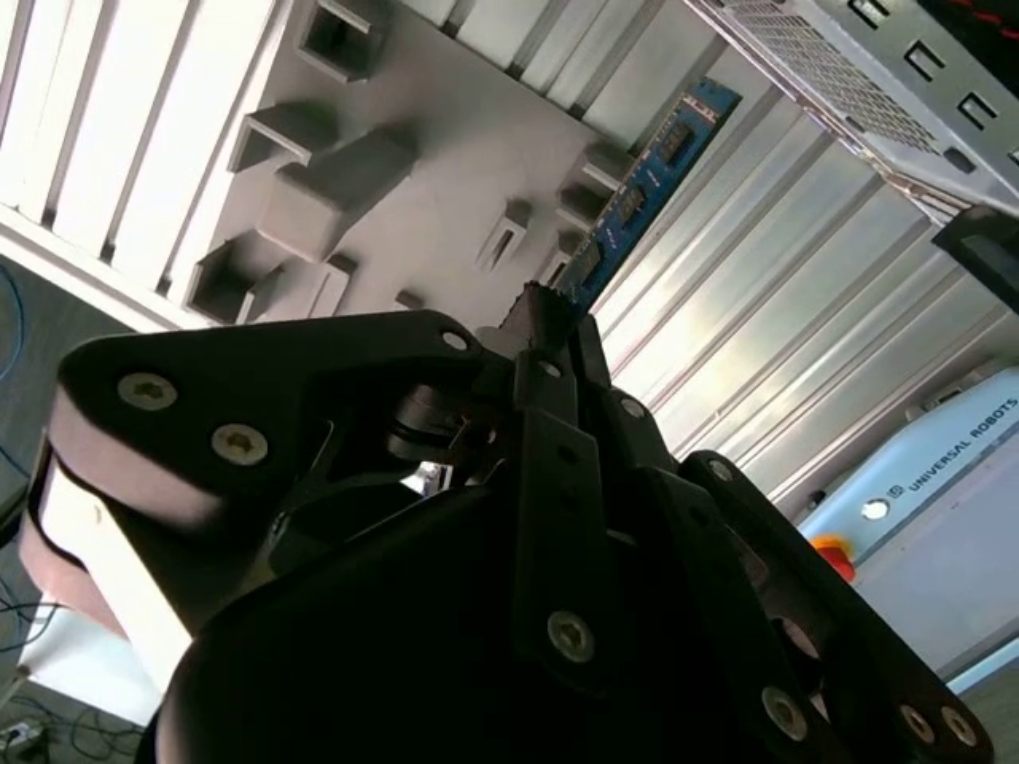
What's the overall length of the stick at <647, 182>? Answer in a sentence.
The object referred to as the stick at <647, 182> is roughly 6 centimetres long.
